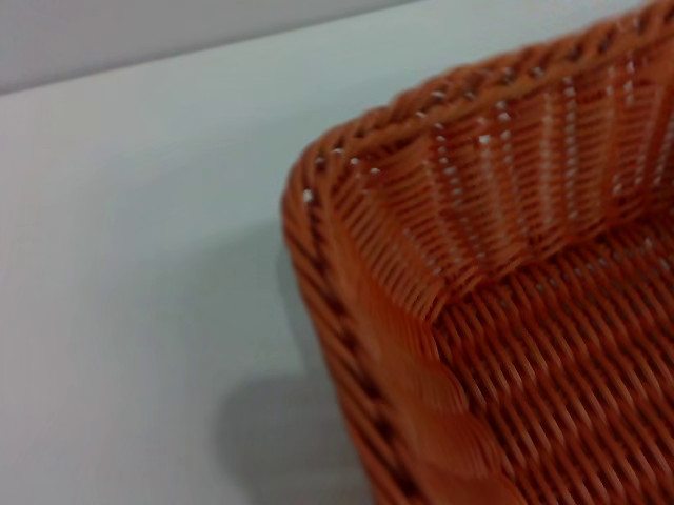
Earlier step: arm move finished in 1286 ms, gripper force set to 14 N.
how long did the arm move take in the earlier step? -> The arm move took 1286 ms.
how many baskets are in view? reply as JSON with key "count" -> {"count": 1}
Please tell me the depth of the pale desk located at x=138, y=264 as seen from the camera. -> 0.321 m
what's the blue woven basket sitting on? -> The basket is actually orange-red, and it's sitting on a white surface.
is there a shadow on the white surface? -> Yes, there is.
